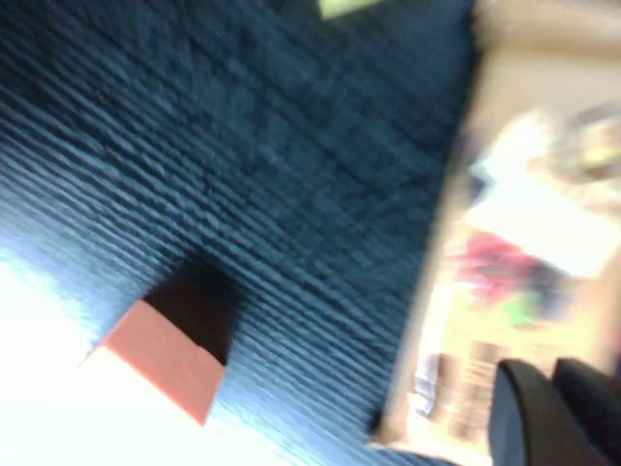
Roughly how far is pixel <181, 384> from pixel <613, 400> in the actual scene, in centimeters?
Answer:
That's roughly 11.0 cm.
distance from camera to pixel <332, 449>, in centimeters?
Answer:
Roughly 19.8 cm.
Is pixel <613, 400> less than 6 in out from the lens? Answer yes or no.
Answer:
yes
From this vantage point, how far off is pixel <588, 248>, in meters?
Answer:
The depth is 0.161 m.
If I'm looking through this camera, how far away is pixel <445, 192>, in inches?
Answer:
The camera is 6.8 in from pixel <445, 192>.
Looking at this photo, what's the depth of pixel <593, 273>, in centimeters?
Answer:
16.4 cm.
